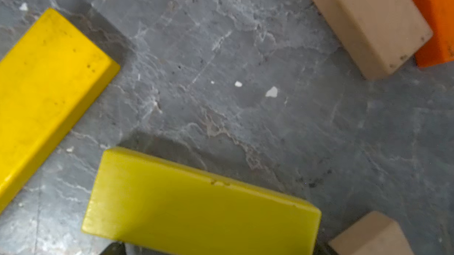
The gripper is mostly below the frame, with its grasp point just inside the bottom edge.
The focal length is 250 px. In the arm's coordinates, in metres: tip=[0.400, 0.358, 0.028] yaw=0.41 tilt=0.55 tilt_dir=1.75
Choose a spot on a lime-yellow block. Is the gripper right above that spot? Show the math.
Lime-yellow block: at (201, 217)
Going straight down, the gripper lands at: (225, 254)
Offset right in the image: about -0.009 m
Offset up in the image: about 0.014 m
Image right, in the arm's axes = (cos(yaw), sin(yaw)) = (cos(0.41), sin(0.41)) = (0.917, 0.399)
Image up, in the arm's axes = (-sin(yaw), cos(yaw)) = (-0.399, 0.917)
Move = offset right * image right + offset up * image up = -0.009 * (0.917, 0.399) + 0.014 * (-0.399, 0.917) = (-0.014, 0.009) m
New position = tip + move = (0.400, 0.358) + (-0.014, 0.009) = (0.386, 0.367) m
Distance to move = sqrt((-0.014)^2 + 0.009^2) = 0.017 m
Lined up (within 0.02 m)? 0.017 < 0.02, so yes
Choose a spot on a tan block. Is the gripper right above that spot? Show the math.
Tan block: at (380, 248)
Going straight down, the gripper lands at: (225, 254)
Offset right in the image: about 0.066 m
Offset up in the image: about -0.001 m
Image right, in the arm's axes = (cos(yaw), sin(yaw)) = (cos(0.41), sin(0.41)) = (0.917, 0.399)
Image up, in the arm's axes = (-sin(yaw), cos(yaw)) = (-0.399, 0.917)
Move = offset right * image right + offset up * image up = 0.066 * (0.917, 0.399) + (-0.001) * (-0.399, 0.917) = (0.061, 0.025) m
New position = tip + move = (0.400, 0.358) + (0.061, 0.025) = (0.461, 0.383) m
Distance to move = sqrt(0.061^2 + 0.025^2) = 0.066 m
Lined up (within 0.02 m)? 0.066 >= 0.02, so no
